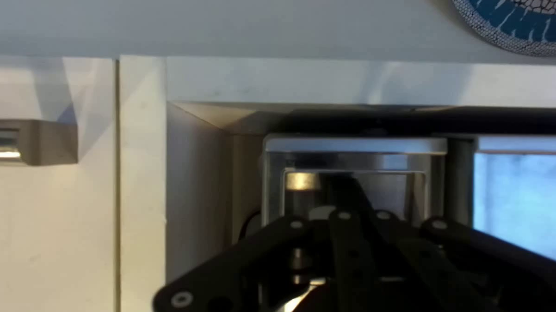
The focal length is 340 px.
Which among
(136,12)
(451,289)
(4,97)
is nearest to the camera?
(451,289)

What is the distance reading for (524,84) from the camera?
15.1 cm

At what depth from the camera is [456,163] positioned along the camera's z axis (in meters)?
0.16

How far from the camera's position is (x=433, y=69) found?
0.15 m

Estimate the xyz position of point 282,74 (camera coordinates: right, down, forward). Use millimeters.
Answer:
(2, -35, 146)

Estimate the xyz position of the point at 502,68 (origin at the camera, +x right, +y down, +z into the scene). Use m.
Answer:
(0.100, -0.039, 0.151)

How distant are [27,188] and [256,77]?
0.11 m

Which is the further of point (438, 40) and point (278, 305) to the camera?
point (438, 40)

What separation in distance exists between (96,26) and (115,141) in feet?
1.56

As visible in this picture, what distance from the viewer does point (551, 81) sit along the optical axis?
0.498 ft

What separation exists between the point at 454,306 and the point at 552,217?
12.2 cm

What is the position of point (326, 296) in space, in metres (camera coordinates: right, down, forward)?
(0.013, 0.036, 0.087)

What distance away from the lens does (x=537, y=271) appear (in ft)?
0.31

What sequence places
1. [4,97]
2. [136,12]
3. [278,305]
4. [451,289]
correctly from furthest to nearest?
1. [136,12]
2. [4,97]
3. [278,305]
4. [451,289]

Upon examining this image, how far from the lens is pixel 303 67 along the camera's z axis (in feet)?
0.48

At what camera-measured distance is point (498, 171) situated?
154 millimetres

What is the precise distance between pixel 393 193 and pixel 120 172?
12.4 cm

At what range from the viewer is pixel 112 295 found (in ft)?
0.48

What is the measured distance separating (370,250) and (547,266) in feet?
0.17

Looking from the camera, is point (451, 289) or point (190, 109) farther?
point (190, 109)

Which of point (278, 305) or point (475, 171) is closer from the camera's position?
point (278, 305)

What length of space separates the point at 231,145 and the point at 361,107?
35.4cm

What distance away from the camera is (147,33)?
0.53m
